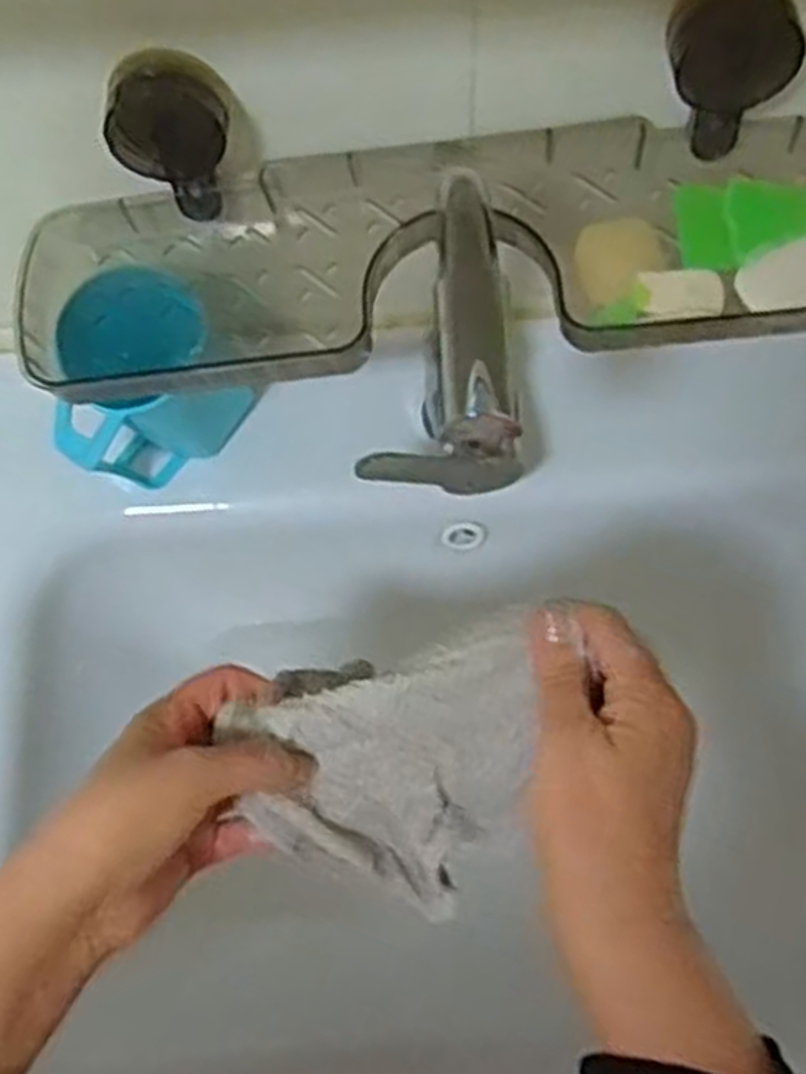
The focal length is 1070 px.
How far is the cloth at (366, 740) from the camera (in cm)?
44.1
